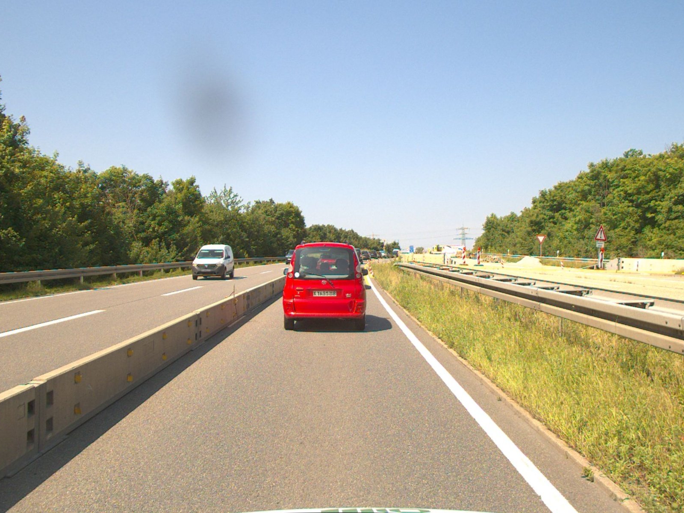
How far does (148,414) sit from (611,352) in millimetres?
4753

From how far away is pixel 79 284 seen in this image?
27.6 meters

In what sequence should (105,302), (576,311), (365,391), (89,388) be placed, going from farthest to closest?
(105,302), (576,311), (365,391), (89,388)

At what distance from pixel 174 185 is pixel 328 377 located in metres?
60.4

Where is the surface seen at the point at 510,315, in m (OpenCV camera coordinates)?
(2.92, 0.97, 12.00)

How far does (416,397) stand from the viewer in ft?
23.9

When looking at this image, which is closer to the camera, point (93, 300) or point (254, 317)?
point (254, 317)

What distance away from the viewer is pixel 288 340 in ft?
39.0

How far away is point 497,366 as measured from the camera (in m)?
8.03

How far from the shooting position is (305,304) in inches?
512

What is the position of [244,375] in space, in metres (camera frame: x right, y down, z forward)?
(-1.21, 1.40, 8.56)

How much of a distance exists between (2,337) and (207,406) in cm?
680

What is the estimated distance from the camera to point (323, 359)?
387 inches

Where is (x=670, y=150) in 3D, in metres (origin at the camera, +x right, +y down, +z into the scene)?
(31.88, -9.80, 66.96)

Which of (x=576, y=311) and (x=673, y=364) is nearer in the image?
(x=673, y=364)

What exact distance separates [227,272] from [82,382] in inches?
1248

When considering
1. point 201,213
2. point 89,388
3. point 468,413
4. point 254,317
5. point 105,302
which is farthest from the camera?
point 201,213

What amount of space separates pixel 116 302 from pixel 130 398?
13737 mm

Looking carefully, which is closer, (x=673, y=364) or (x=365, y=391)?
(x=673, y=364)

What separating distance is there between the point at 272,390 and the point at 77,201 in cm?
3408

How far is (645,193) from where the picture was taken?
67938mm

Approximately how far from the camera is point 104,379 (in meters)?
6.46

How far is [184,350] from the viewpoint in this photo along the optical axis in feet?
32.6
